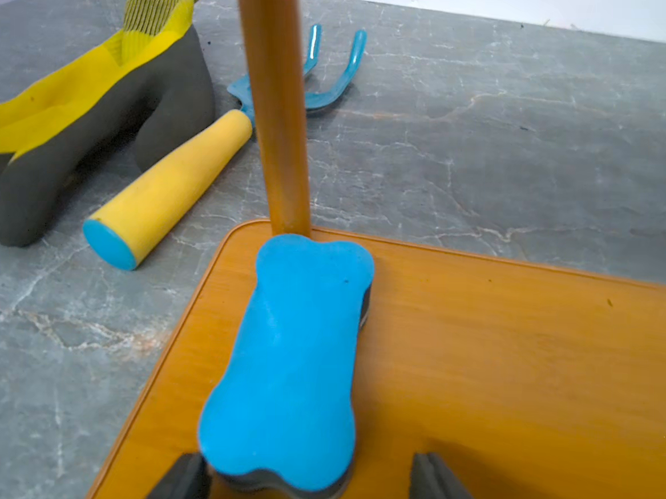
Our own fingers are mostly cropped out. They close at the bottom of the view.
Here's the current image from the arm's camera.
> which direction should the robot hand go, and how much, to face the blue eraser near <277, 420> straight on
Lining up the fingers on the blue eraser near <277, 420> means moving them 0.7 cm to the left and 1.9 cm up.
